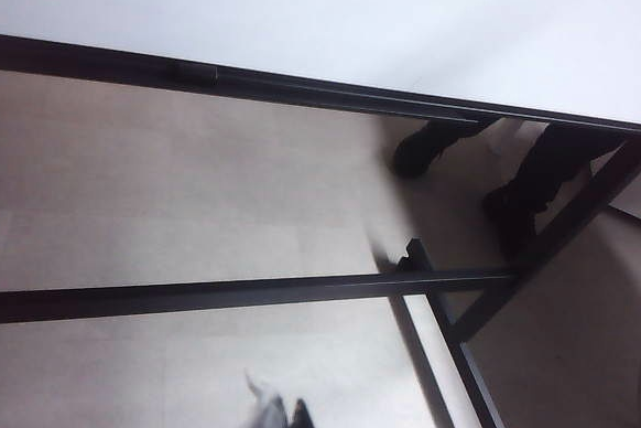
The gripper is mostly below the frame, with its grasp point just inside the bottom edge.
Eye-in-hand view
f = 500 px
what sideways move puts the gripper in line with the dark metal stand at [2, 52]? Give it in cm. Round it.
From here, 24 cm left.

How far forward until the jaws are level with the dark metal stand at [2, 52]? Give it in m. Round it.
Approx. 0.31 m.

